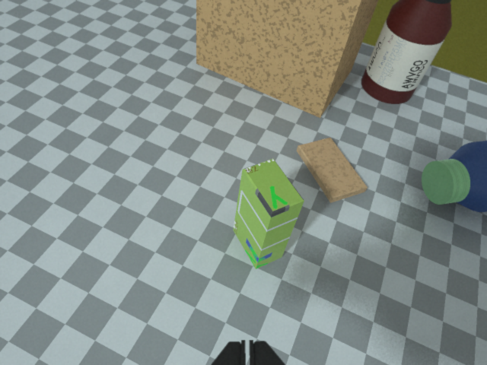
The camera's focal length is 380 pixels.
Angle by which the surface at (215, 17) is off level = 90 deg
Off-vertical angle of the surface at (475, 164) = 60 deg
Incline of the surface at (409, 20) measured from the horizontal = 60 deg
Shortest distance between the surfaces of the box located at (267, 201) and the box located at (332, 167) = 54 mm
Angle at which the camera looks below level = 52 deg
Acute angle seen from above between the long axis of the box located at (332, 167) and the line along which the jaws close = 68 deg
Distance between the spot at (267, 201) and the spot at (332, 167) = 111 mm
